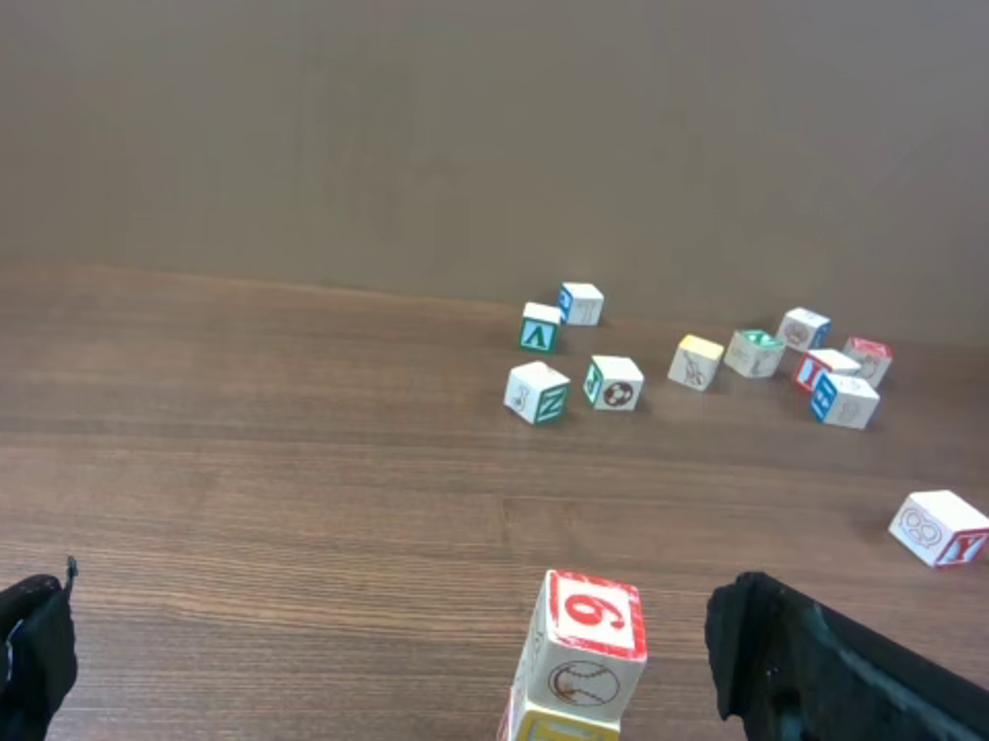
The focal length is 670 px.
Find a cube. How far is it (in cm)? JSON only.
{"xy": [942, 527], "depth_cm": 36.9}
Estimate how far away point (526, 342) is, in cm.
55.5
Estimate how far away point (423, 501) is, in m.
0.378
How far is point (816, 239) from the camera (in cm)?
61.0
